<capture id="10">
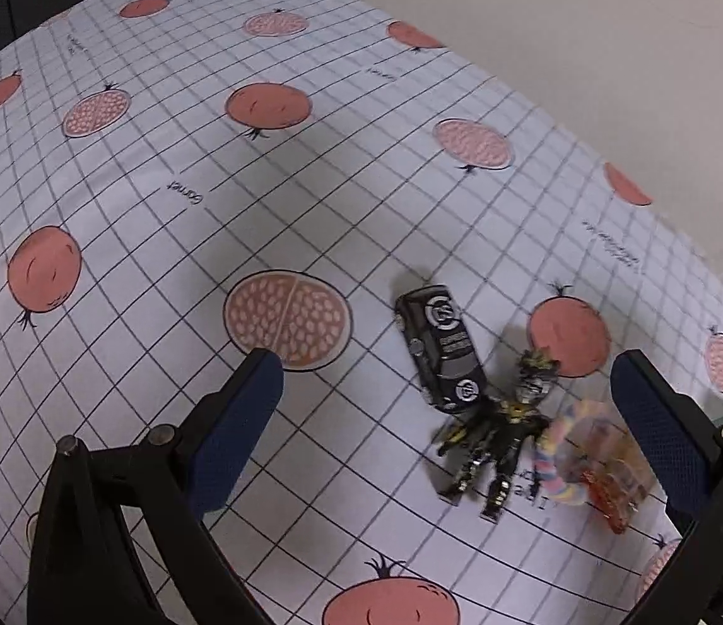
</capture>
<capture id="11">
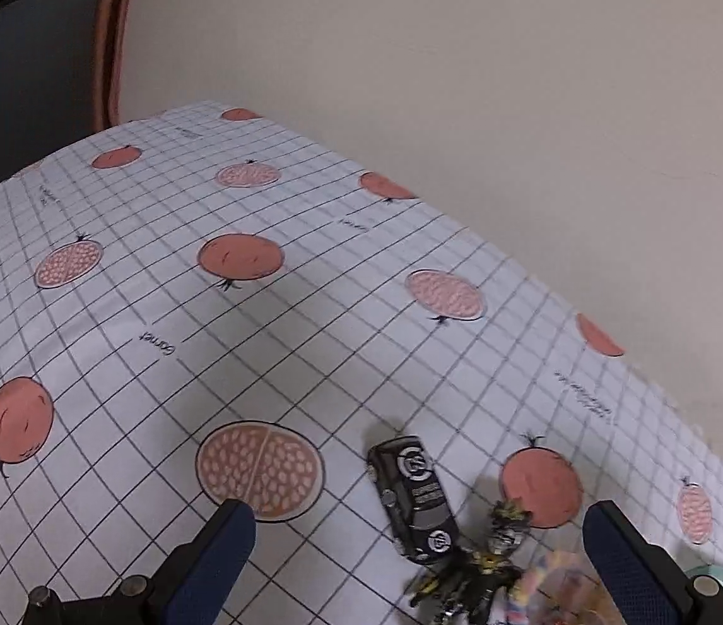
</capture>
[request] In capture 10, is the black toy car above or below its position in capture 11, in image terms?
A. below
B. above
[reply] B. above
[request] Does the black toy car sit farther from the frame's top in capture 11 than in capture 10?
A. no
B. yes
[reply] B. yes
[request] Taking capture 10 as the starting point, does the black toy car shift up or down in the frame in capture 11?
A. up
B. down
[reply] B. down
